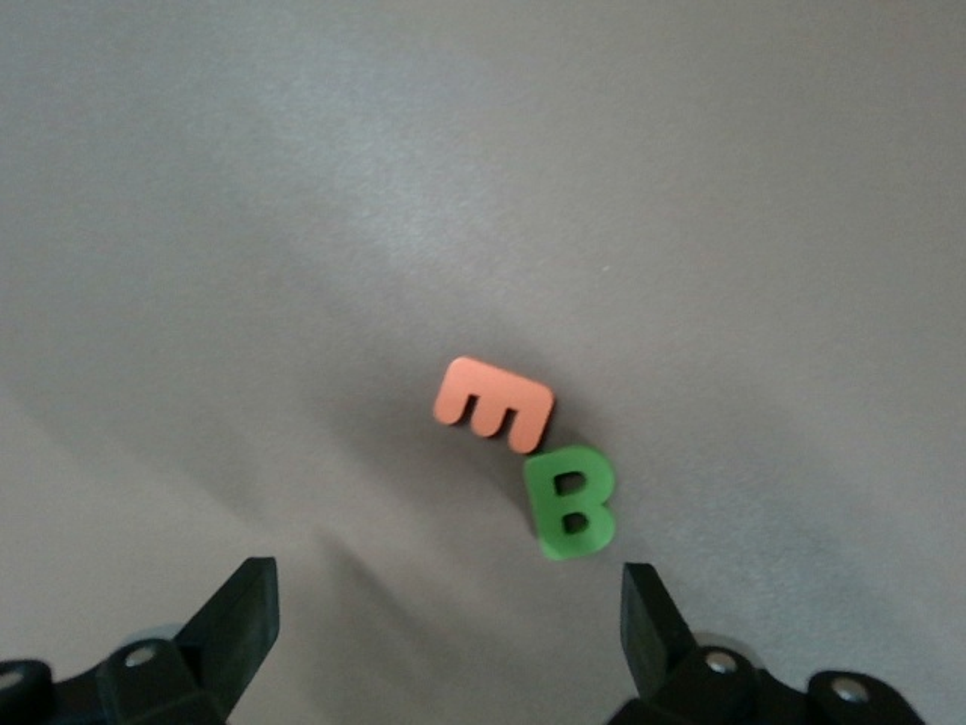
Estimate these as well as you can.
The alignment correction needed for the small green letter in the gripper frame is 3.3 cm to the right and 1.2 cm up.
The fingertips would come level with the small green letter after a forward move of 0.8 cm.
